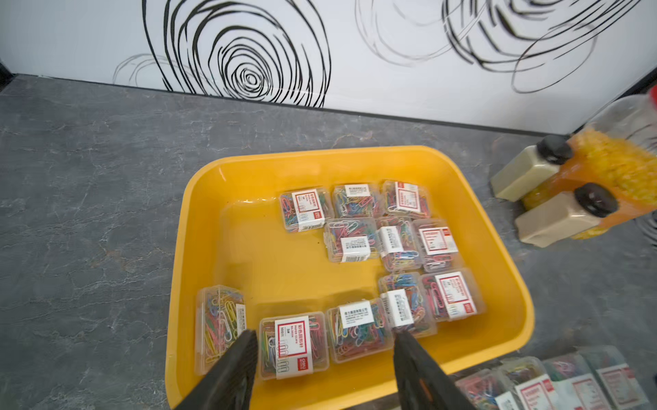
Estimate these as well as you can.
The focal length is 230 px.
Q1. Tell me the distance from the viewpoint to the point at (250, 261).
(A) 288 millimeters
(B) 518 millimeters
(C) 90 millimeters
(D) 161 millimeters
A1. A

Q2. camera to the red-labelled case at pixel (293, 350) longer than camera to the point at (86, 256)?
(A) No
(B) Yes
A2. A

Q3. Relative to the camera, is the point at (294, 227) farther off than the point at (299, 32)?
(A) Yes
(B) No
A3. B

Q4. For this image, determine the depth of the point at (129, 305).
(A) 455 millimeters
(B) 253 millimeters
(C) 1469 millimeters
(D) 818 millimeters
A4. B

